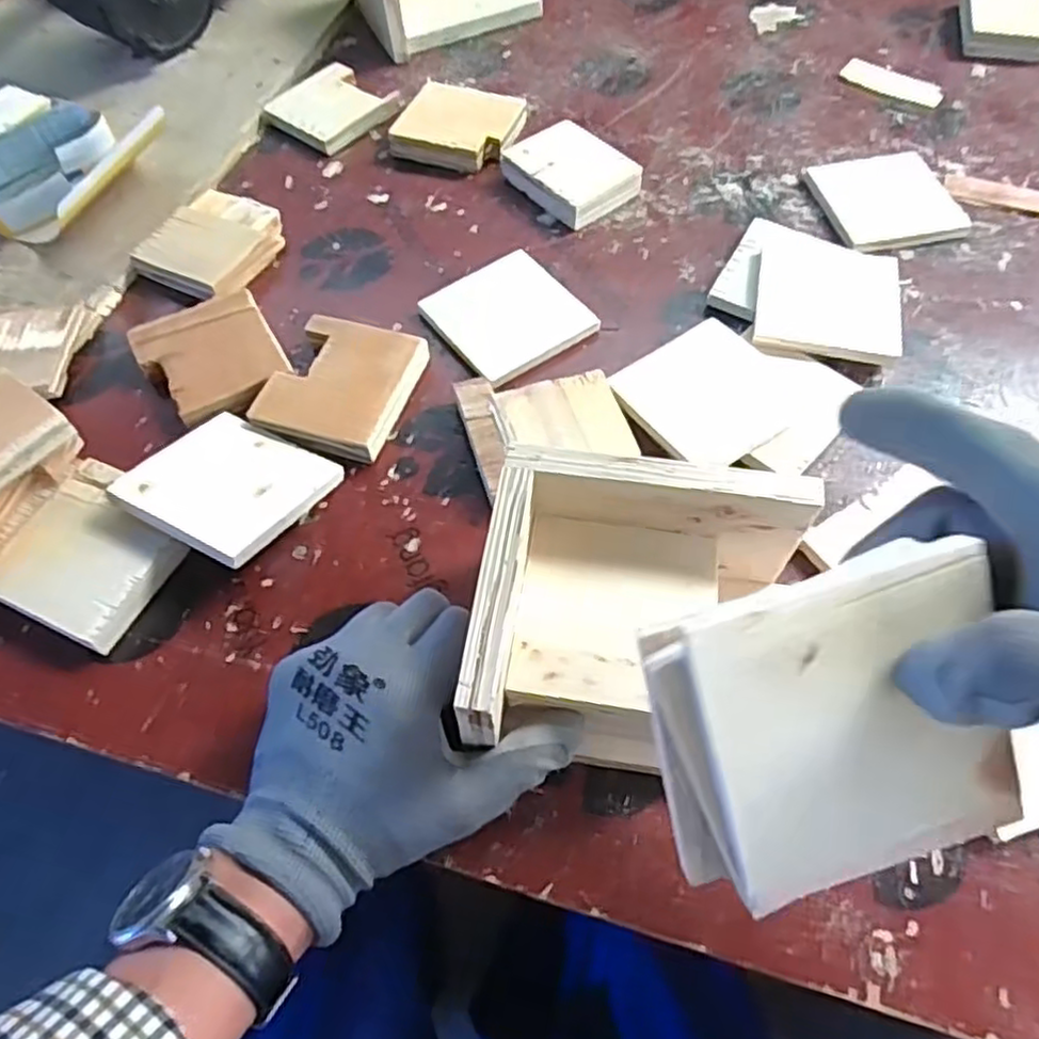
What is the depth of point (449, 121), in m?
0.602
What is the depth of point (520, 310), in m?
0.506
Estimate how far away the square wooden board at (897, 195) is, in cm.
56.3
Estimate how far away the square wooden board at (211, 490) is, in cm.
42.6
